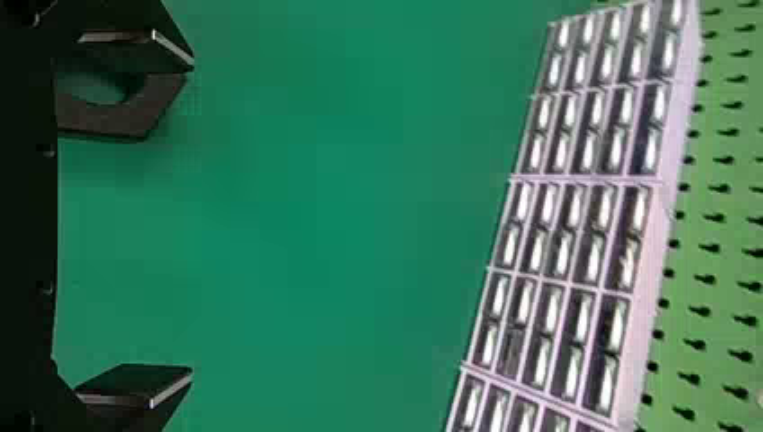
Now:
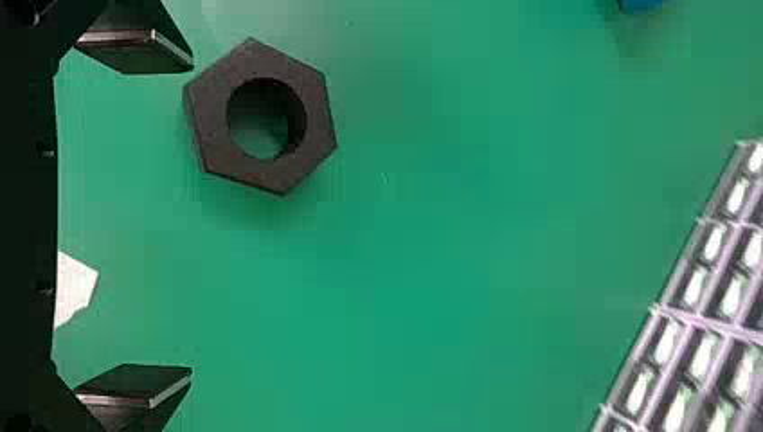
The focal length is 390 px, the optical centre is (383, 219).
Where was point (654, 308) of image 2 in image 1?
[511, 178]
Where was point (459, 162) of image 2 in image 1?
[318, 78]
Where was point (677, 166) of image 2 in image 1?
[508, 51]
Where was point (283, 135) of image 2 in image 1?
[122, 79]
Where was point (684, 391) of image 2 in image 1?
[540, 234]
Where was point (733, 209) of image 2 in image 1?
[553, 81]
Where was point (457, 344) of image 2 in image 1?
[359, 248]
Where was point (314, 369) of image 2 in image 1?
[232, 306]
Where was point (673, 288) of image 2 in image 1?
[522, 159]
